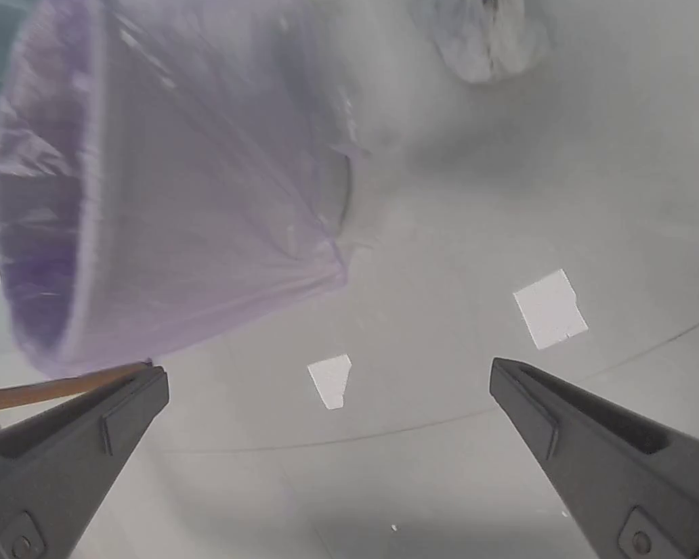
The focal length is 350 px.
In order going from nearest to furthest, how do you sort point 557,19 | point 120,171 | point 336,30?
1. point 120,171
2. point 557,19
3. point 336,30

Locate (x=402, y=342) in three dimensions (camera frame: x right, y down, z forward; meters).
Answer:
(0.048, 0.058, 0.322)

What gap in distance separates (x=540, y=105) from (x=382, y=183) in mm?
147

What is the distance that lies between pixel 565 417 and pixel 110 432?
3.93 inches

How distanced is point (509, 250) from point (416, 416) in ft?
0.579

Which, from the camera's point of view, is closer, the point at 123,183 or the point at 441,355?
the point at 123,183

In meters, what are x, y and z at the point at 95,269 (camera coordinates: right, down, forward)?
(-0.094, 0.000, 0.112)

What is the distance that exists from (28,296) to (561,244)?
0.393 m

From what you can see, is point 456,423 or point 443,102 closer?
point 443,102

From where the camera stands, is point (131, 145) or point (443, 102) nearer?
point (131, 145)

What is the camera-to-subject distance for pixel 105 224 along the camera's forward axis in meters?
0.107

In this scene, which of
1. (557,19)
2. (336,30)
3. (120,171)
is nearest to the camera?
(120,171)

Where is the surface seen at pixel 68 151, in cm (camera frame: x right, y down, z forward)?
(-21.9, -8.9, 21.0)

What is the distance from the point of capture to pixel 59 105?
0.188 m

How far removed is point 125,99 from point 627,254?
31.8 cm

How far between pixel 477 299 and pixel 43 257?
34.6cm

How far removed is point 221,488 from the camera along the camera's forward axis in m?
0.514

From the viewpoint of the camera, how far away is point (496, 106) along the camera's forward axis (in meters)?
0.242

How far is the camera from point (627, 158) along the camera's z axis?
0.681ft

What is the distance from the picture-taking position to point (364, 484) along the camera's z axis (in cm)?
37.6

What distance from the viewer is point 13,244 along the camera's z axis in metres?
0.201

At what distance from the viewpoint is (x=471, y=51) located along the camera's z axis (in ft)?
0.678

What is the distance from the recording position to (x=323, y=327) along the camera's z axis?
0.360 metres
